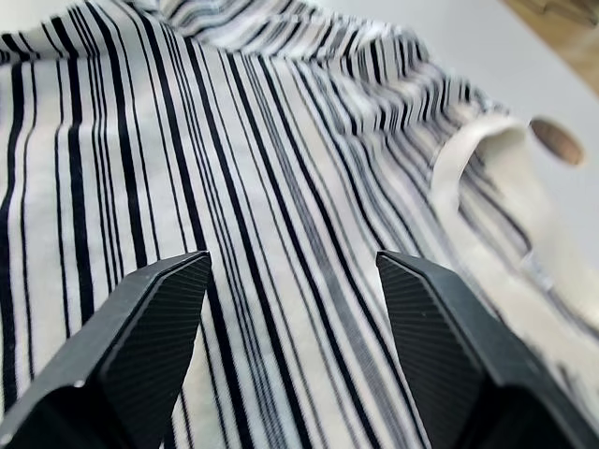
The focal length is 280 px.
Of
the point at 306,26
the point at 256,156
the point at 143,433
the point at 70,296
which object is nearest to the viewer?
the point at 143,433

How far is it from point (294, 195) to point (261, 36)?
0.385 ft

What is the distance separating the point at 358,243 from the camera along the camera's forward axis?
0.435 feet

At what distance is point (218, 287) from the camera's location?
0.113 meters

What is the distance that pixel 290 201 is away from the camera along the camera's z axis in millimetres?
135

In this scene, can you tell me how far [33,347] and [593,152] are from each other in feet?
1.131

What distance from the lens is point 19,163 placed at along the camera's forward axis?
113mm

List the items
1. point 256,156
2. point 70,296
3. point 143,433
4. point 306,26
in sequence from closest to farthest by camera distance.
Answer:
point 143,433, point 70,296, point 256,156, point 306,26

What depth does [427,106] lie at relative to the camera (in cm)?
18.3

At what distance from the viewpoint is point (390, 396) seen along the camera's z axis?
10.7 centimetres

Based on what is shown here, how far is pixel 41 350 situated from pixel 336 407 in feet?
0.326

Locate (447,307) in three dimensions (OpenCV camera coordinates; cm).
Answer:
(3.2, 1.4, 6.0)

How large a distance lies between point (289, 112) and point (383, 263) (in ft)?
0.343

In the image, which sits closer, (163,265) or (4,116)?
(163,265)

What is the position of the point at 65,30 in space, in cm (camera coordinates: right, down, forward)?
(-11.4, -10.4, 13.7)

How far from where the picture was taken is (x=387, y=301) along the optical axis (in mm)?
96

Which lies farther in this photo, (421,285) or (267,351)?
(267,351)

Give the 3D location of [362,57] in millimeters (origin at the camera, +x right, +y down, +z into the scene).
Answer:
(43, -122, 188)

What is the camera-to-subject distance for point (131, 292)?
66mm

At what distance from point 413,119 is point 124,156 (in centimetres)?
16.3

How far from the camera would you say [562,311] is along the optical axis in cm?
13.5

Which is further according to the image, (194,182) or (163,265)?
(194,182)

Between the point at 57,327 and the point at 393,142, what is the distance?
0.582 ft
